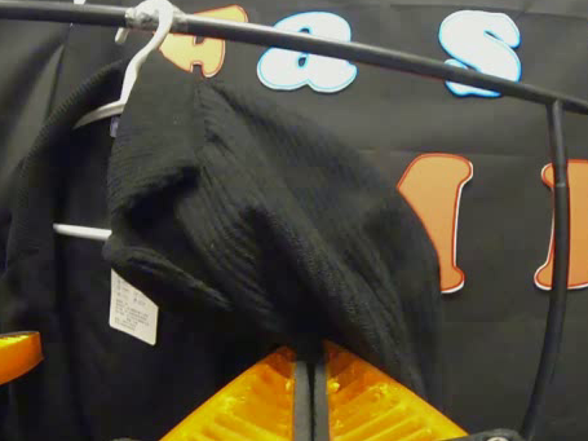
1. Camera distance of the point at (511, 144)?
Roughly 78.2 cm from the viewpoint.
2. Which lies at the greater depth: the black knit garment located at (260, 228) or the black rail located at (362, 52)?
I'd go with the black rail.
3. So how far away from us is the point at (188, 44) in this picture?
It's 105.9 cm away.
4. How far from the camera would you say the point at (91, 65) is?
114.0 cm.
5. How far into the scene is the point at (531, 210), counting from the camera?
Its depth is about 76.4 cm.
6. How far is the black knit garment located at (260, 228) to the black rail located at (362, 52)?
Somewhere around 25.7 cm.
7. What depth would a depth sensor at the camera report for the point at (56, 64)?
114.9 cm from the camera.
